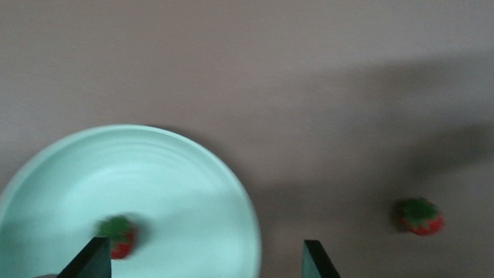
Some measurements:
Q: in the gripper frame, how should the end effector translate to align with the pale mint-green plate at (183, 181) (centimetres)? A rough figure will do. 3 cm to the left, 1 cm up
Forward distance along the approach axis, fingertips to the pale mint-green plate at (183, 181) (centimetres)? A rough figure will do. about 11 cm
